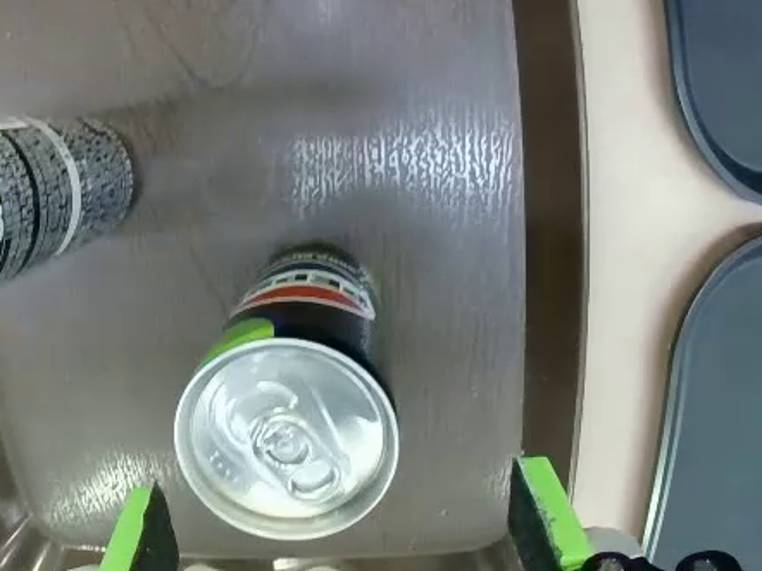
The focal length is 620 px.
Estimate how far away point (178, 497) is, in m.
0.285
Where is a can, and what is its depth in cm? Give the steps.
Position in the image: (287, 435)
Opposite edges: (177, 415), (378, 379)
Size in the image = √((378 − 177)² + (415 − 379)²) = 204 px
Real size ≈ 4.6 cm
Distance = focal length × real size ÷ size in the image = 620 × 4.6 ÷ 204 = 14.0 cm
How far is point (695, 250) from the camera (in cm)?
23.9
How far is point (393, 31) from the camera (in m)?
0.218
